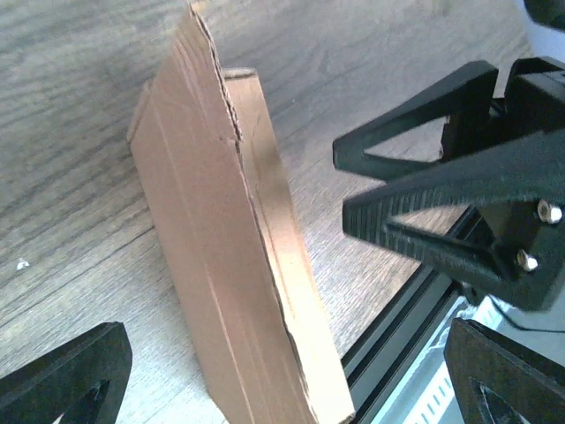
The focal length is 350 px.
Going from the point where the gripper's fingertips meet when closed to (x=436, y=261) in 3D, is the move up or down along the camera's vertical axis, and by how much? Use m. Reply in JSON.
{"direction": "up", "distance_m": 0.018}

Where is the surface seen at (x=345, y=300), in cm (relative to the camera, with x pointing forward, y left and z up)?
(29.6, -5.1, -7.3)

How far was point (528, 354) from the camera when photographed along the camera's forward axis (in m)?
0.070

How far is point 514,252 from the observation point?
0.122 meters

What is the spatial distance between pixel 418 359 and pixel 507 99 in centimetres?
26.4

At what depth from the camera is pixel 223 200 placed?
119mm

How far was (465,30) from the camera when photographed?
41.1 cm

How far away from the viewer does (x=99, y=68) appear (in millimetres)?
214

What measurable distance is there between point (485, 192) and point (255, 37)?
0.227m

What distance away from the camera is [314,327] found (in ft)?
0.550

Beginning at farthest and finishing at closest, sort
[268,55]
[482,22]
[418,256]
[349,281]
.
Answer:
[482,22], [349,281], [268,55], [418,256]

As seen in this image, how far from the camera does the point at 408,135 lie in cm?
34.9

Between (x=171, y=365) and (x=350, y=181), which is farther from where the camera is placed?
(x=350, y=181)

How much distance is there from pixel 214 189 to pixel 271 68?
0.187 m

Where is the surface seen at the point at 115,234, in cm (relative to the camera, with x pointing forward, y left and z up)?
(21.2, 10.5, -1.2)

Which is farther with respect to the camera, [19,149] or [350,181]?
[350,181]

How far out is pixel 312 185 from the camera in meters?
0.287

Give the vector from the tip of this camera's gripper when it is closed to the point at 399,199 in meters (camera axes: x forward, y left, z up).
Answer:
(0.023, -0.038, 0.040)

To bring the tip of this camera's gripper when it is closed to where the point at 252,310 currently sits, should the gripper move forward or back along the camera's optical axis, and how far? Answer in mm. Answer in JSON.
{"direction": "forward", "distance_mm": 31}

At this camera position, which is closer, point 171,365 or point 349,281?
point 171,365

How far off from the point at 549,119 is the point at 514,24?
0.470m

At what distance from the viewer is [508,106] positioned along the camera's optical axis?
14.8 centimetres

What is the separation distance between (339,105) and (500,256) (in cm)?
21.3

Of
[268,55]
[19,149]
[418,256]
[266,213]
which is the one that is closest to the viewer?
[418,256]

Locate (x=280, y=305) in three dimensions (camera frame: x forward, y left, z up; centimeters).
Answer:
(10.9, 0.2, -2.8)

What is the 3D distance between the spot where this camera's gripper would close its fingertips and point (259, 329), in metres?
0.034

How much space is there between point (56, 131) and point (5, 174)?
3.6cm
